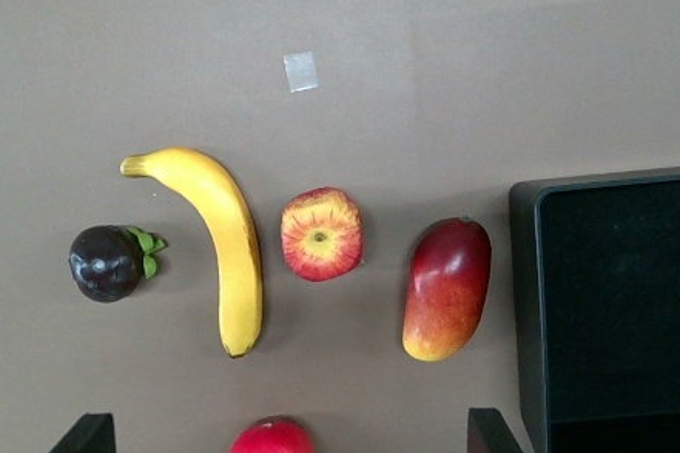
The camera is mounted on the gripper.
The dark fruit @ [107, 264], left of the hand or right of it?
Left.
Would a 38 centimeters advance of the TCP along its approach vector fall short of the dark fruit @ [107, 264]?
No.
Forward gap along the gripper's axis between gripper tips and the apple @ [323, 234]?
Around 29 centimeters forward.
